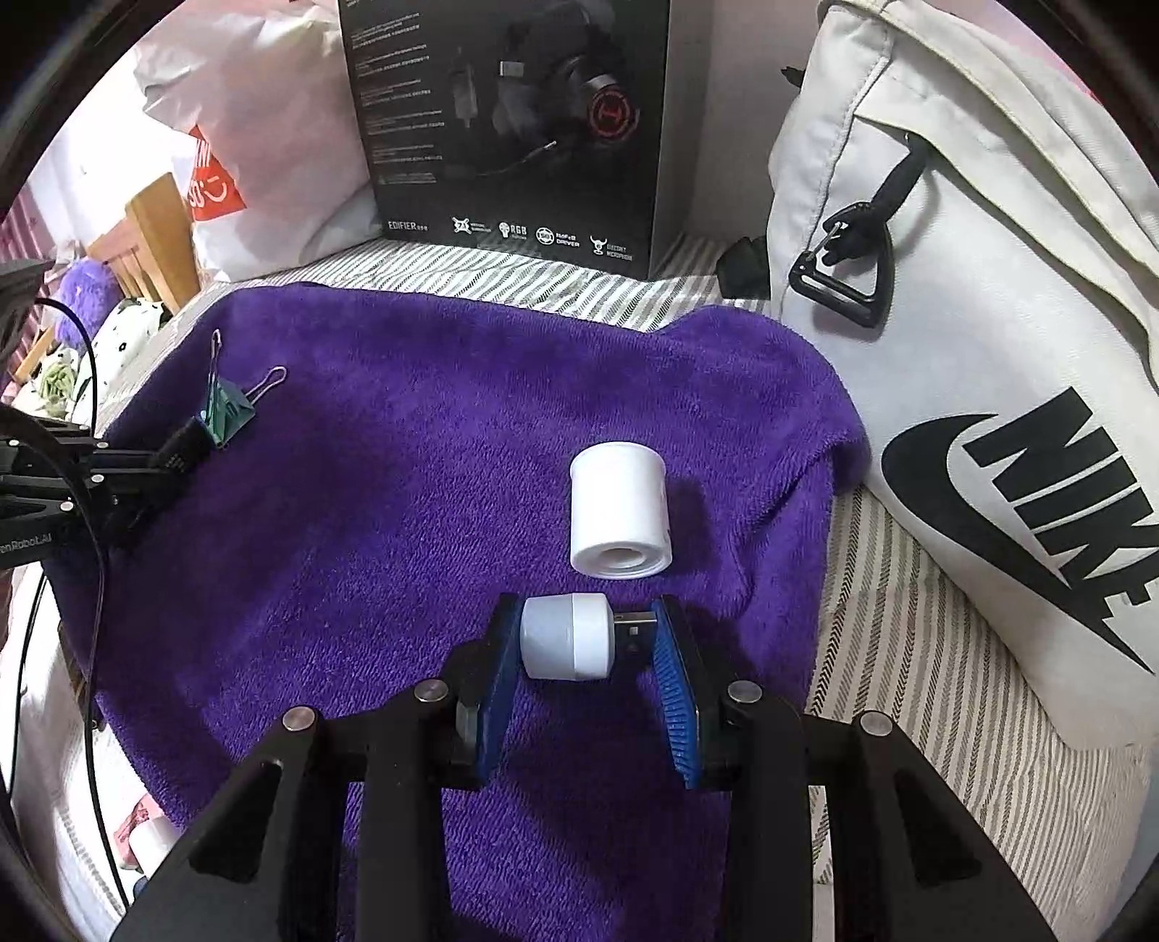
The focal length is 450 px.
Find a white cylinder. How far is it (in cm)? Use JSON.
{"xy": [621, 538], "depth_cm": 11.3}
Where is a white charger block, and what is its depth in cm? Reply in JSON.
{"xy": [565, 632], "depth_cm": 10.4}
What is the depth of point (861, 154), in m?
0.089
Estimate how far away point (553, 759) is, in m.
0.105
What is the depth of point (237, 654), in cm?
11.5
